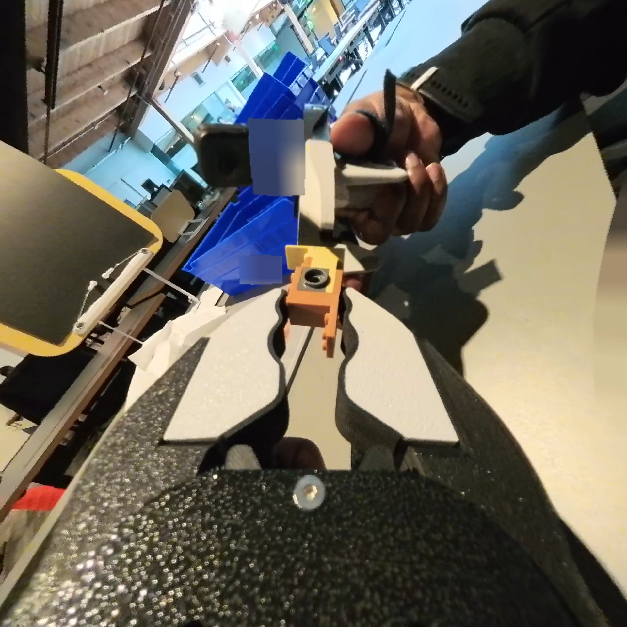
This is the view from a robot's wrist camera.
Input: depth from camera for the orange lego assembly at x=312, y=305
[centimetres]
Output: 11.5 centimetres from the camera.
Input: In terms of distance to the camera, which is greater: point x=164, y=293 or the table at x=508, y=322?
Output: Point x=164, y=293 is farther.
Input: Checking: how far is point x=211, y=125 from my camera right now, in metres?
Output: The camera is 0.200 metres from point x=211, y=125.
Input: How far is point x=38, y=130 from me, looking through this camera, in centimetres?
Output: It's 425.6 centimetres away.
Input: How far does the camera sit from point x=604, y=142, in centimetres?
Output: About 21.4 centimetres from the camera.
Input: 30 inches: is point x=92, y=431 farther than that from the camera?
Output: Yep.
